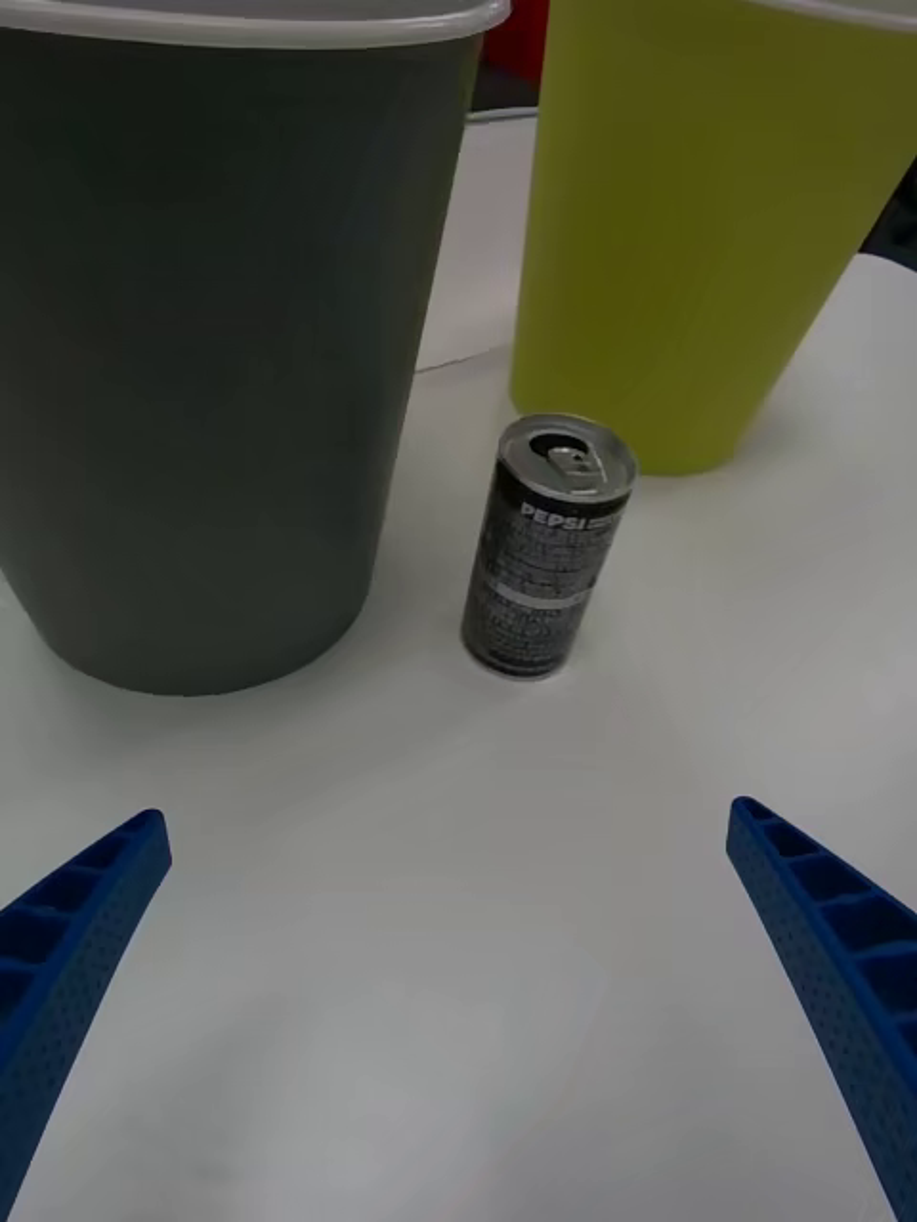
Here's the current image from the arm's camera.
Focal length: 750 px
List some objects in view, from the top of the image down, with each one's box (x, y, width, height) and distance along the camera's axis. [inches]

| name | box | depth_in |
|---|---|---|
| yellow-green bucket | [512, 0, 405, 474] | 12.6 |
| dark gray bucket | [0, 29, 480, 666] | 6.9 |
| black pepsi can | [462, 414, 176, 264] | 10.3 |

